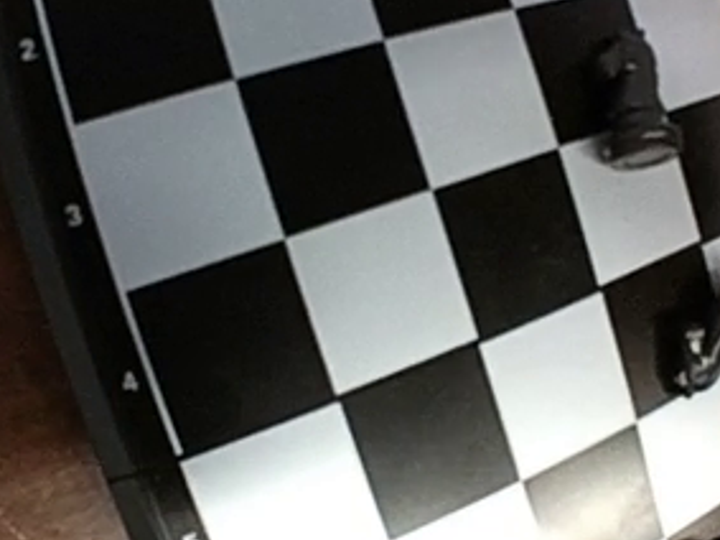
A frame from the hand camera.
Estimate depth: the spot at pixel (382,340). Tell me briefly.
Depth: 16.7cm.

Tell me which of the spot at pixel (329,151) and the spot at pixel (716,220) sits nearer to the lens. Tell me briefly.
The spot at pixel (329,151).

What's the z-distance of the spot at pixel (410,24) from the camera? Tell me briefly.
It's 16.9cm away.

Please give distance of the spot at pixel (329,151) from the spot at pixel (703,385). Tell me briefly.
Around 10.1cm.

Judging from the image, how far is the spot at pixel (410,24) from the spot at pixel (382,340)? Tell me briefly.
Roughly 6.4cm.

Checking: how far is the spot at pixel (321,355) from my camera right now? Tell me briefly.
That's 16.4cm.

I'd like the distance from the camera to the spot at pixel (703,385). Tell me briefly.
Maybe 18.7cm.

